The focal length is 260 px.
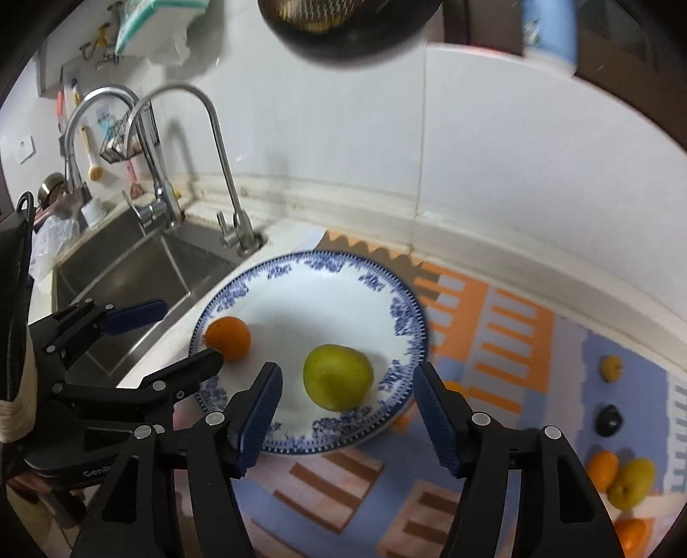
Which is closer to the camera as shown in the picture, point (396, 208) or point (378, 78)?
point (378, 78)

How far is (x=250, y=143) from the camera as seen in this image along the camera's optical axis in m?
0.354

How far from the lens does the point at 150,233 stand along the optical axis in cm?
46.4

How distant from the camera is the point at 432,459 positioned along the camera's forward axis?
15.3 cm

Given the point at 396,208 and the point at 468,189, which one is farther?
the point at 396,208

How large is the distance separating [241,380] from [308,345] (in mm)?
66

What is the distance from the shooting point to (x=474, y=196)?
0.815 ft

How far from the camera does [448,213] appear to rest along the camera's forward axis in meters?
0.279

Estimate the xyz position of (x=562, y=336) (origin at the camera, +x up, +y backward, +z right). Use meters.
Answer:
(-0.043, -0.208, 0.225)

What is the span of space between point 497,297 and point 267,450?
0.842 ft

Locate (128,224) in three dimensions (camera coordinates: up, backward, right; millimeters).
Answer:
(204, -544, -625)

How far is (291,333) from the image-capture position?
23.6 centimetres

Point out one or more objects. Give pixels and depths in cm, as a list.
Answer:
- patterned mat (506, 317): 23.3 cm
- green apple (338, 376): 16.0 cm

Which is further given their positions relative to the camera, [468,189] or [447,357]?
[468,189]

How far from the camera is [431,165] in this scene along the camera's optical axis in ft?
0.825

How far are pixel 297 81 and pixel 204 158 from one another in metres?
0.299

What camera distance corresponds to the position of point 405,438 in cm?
16.7

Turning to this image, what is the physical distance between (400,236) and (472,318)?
13.8cm
